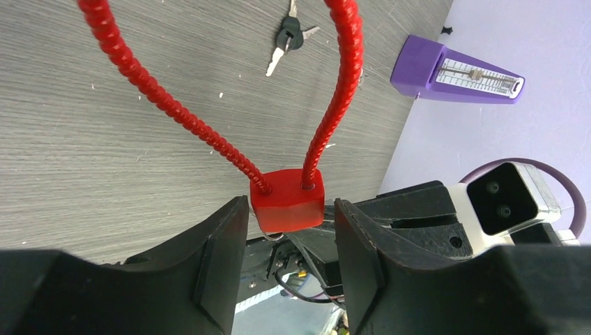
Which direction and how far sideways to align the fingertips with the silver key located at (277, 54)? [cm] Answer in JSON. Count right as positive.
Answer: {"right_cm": -1.6}
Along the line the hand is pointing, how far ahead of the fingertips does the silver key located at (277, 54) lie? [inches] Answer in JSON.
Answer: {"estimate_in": 9.2}
